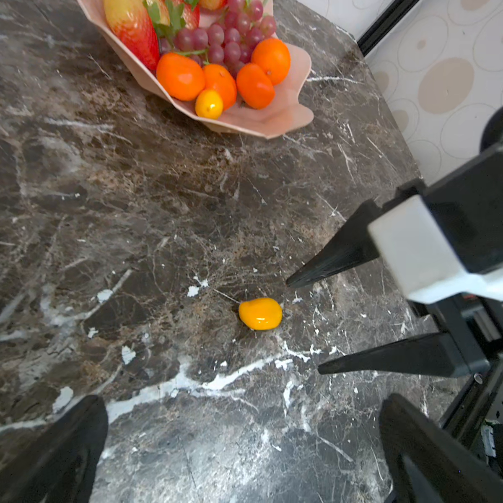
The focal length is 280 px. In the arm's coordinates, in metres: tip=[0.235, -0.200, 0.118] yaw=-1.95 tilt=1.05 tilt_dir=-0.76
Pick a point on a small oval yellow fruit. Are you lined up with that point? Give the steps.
Small oval yellow fruit: pixel (260, 313)
Spot straight below the gripper: (142, 409)
Offset right in the picture ≈ 0.079 m
Offset up in the picture ≈ 0.064 m
Picture right, in the arm's axes = (cos(yaw), sin(yaw)) = (cos(-1.95), sin(-1.95)) = (-0.370, -0.929)
Picture up, in the arm's axes = (-sin(yaw), cos(yaw)) = (0.929, -0.370)
Move = offset right × picture right + offset up × picture up = 0.079 × (-0.370, -0.929) + 0.064 × (0.929, -0.370) = (0.030, -0.097) m
New position = tip + move = (0.235, -0.200) + (0.030, -0.097) = (0.265, -0.297) m
Length of the move = √(0.030² + (-0.097)²) = 0.102 m
Lined up (within 0.02 m)? 0.102 ≥ 0.02, so no
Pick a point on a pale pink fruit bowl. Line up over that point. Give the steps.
Pale pink fruit bowl: pixel (285, 116)
Spot straight below the gripper: (142, 409)
Offset right in the picture ≈ 0.096 m
Offset up in the picture ≈ 0.256 m
Picture right, in the arm's axes = (cos(yaw), sin(yaw)) = (cos(-1.95), sin(-1.95)) = (-0.370, -0.929)
Picture up, in the arm's axes = (-sin(yaw), cos(yaw)) = (0.929, -0.370)
Move = offset right × picture right + offset up × picture up = 0.096 × (-0.370, -0.929) + 0.256 × (0.929, -0.370) = (0.202, -0.184) m
New position = tip + move = (0.235, -0.200) + (0.202, -0.184) = (0.437, -0.384) m
Length of the move = √(0.202² + (-0.184)²) = 0.273 m
Lined up already (within 0.02 m)? 0.273 ≥ 0.02, so no
